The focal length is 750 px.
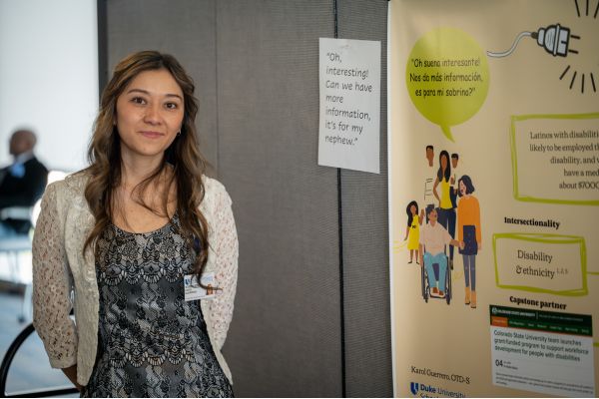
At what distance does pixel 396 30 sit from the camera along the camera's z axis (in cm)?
295

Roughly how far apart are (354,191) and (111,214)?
134cm

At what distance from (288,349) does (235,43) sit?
157 centimetres

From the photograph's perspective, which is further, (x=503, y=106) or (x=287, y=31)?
(x=287, y=31)

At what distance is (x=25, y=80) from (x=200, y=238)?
3028 millimetres

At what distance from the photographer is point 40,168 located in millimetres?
4832

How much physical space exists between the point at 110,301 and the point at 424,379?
1427mm

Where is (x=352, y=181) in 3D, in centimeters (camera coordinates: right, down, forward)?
(23, -8, 326)

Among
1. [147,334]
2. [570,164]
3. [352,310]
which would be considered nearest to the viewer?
[147,334]

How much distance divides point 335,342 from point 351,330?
14 cm

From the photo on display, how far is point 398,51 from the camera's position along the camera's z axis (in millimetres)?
2951

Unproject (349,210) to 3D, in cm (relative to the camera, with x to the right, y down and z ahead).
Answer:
(22, 5, 328)

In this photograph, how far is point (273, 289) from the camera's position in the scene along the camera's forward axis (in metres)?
3.76

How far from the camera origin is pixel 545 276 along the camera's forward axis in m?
2.55

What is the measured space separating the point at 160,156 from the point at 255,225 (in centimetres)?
158

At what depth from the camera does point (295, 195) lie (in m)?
3.57

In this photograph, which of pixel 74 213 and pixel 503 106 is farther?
pixel 503 106

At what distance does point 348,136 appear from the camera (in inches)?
128

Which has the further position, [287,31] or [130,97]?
[287,31]

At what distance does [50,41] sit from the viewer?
469 cm

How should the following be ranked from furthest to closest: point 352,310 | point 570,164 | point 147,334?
point 352,310 > point 570,164 > point 147,334

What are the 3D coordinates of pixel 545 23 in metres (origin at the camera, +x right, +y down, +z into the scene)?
(0.82, -0.59, 2.48)

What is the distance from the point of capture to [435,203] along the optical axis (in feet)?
9.43
